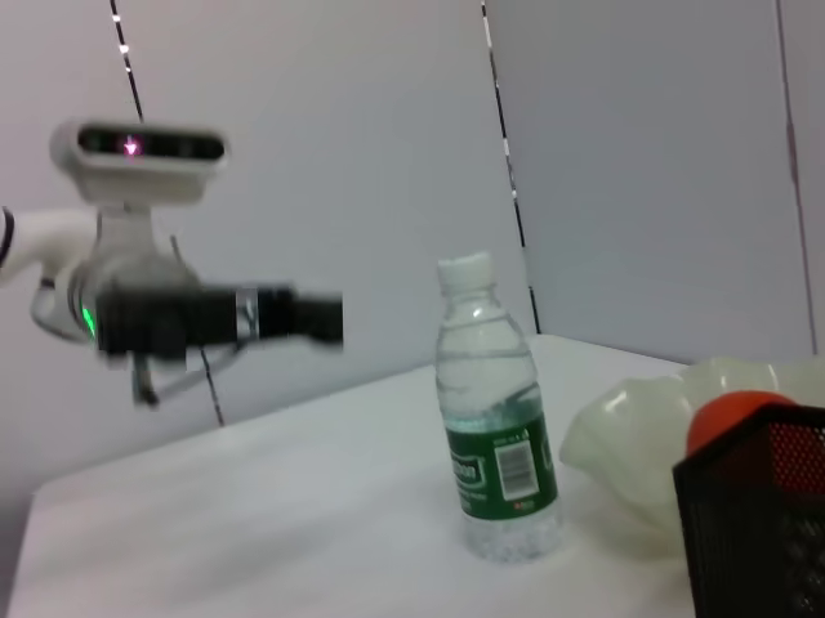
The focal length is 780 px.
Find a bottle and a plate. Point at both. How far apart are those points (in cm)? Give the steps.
Bottle: at (498, 425), depth: about 43.7 cm
Plate: at (632, 438), depth: about 52.0 cm
Gap in the image plane: about 9.9 cm
Depth gap = 52.0 - 43.7 = 8.3 cm
Total distance = sqrt(gap in the image plane^2 + depth gap^2) = sqrt(9.9^2 + 8.3^2) = 12.9 cm
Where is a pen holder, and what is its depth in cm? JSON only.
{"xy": [761, 515], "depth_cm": 26.5}
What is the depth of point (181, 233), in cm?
83.7
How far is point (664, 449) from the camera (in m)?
0.521
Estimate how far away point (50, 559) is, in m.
0.596
